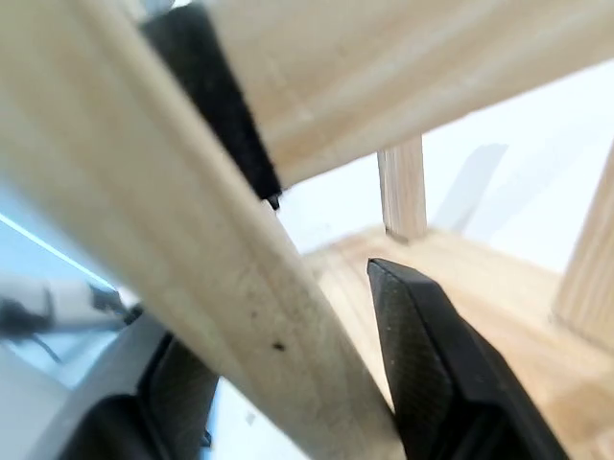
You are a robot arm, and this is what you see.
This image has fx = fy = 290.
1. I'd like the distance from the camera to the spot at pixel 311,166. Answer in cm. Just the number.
6.3
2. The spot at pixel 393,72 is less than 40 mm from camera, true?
No.
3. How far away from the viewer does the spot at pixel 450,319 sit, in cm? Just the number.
6.3
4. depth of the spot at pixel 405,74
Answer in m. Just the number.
0.060
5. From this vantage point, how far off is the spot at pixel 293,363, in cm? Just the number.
6.1
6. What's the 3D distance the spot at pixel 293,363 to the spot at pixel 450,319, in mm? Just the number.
35
